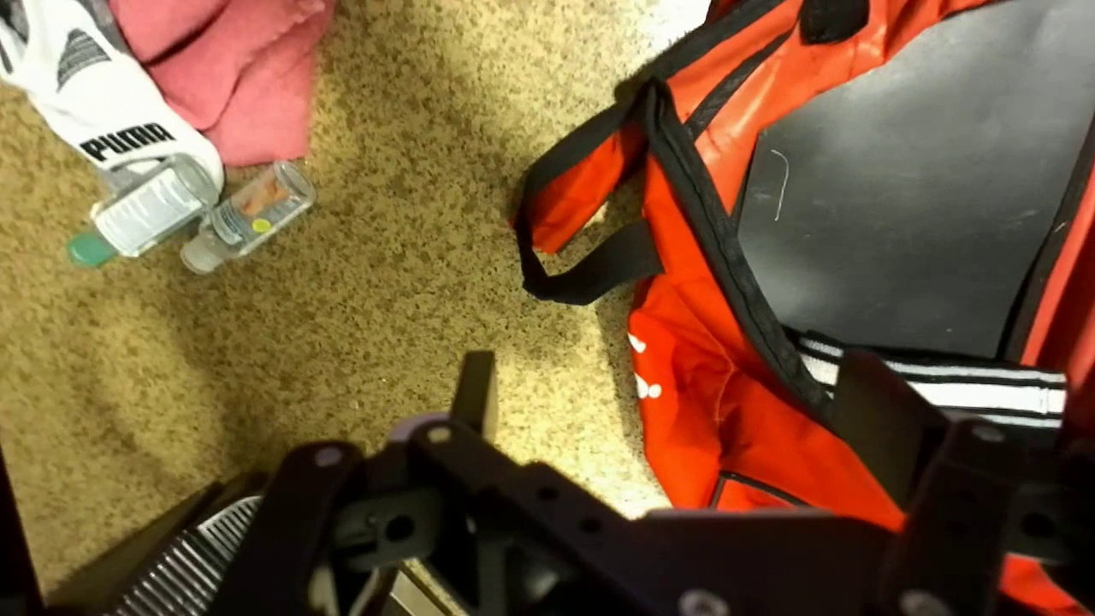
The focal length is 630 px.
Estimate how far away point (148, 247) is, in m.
0.438
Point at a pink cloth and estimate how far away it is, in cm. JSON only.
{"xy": [222, 50], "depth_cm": 36.7}
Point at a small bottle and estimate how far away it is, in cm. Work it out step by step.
Position in the image: (252, 215)
Edges: (187, 265), (303, 175)
Size in pixels = √((303 − 187)² + (265 − 175)²) = 147 px
Physical size ≈ 9.9 cm
Depth = focal length × physical size / size in pixels = 630 × 9.9 / 147 = 42.4 cm
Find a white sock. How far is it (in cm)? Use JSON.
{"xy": [70, 65], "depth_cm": 33.5}
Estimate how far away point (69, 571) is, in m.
0.536
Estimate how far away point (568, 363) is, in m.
0.469
